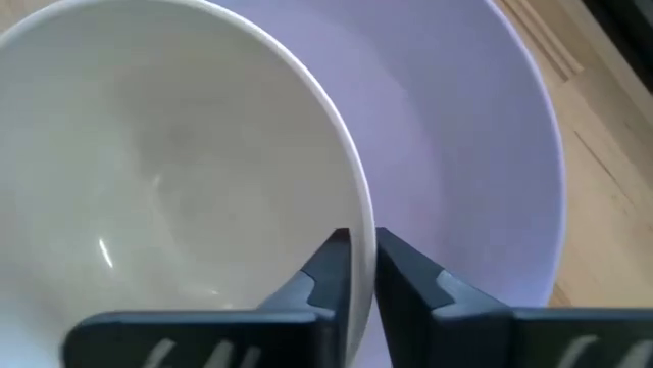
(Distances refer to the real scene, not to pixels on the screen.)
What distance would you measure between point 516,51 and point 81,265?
0.204 meters

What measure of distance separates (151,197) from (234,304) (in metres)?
0.057

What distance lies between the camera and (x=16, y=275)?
114 millimetres

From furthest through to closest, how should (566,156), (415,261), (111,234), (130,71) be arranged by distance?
1. (566,156)
2. (111,234)
3. (130,71)
4. (415,261)

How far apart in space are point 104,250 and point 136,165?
0.121 ft

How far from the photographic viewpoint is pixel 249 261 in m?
0.139

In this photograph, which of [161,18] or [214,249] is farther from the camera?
[214,249]

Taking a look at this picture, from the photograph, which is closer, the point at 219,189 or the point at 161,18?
the point at 161,18

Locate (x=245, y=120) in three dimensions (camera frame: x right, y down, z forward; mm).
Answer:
(-33, -24, 124)

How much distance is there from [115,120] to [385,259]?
0.112 meters

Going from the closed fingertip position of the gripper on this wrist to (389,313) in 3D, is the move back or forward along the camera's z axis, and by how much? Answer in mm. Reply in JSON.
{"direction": "back", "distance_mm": 24}

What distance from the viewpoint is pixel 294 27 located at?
159 millimetres

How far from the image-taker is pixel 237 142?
0.131 metres

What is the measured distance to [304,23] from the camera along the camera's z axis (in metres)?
0.158

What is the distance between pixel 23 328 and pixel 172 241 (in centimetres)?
5.3

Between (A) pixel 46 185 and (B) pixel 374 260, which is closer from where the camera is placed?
(B) pixel 374 260

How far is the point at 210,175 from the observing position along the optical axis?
138mm

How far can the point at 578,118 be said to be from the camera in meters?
0.155

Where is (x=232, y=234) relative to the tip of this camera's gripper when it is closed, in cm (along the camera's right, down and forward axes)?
(-5.3, 0.2, 3.0)

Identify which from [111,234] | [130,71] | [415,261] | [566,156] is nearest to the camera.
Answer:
[415,261]

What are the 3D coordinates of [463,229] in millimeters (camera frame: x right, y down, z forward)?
(63, 21, 157)

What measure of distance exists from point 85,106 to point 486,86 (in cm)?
16.3

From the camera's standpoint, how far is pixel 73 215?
0.418 feet

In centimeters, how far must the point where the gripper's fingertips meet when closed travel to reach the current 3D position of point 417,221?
5.8

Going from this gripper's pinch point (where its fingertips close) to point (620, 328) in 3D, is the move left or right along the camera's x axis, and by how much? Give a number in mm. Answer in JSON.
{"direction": "right", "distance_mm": 20}

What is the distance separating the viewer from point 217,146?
13.4 centimetres

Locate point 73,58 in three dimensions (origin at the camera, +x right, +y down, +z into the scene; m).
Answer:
(-0.081, -0.040, 0.102)
